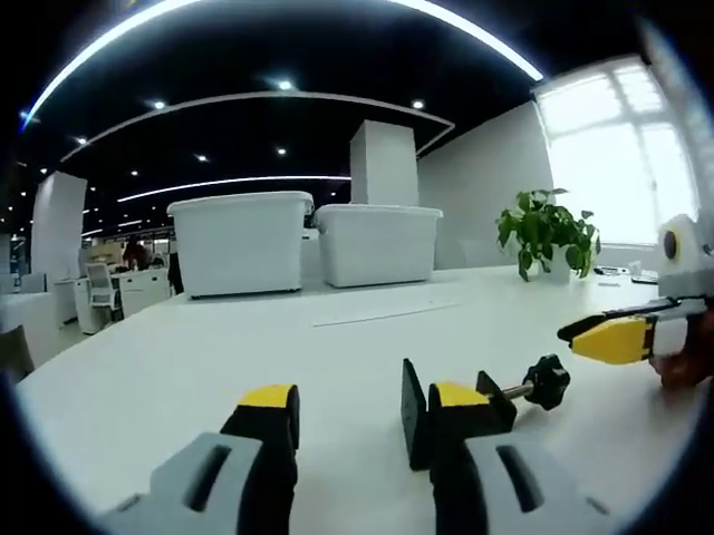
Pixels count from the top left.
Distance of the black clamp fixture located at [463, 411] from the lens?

~2.9 inches

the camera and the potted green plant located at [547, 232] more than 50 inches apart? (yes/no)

no

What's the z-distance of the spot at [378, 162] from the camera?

~109.7 inches

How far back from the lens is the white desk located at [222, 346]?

~10.0 inches

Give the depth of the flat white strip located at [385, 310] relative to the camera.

~17.0 inches

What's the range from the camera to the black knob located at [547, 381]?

~3.8 inches

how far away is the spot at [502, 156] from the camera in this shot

~91.9 inches

